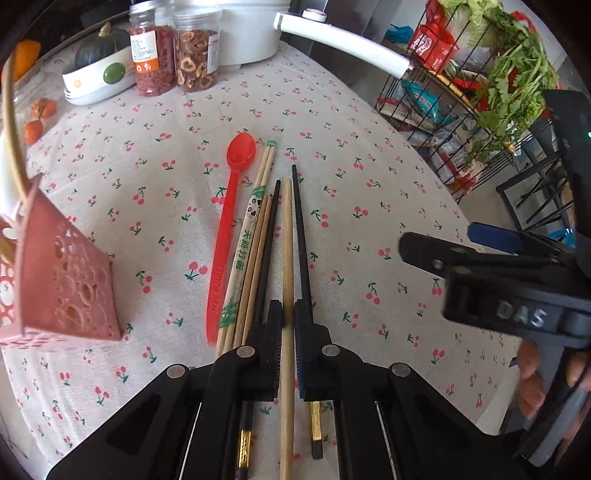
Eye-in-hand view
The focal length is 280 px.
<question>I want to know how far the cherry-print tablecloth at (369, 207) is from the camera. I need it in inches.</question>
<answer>8.3</answer>
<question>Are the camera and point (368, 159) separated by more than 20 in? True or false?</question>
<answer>False.</answer>
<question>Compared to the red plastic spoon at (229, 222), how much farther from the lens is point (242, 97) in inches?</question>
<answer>2.7</answer>
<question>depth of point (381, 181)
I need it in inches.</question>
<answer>9.0</answer>
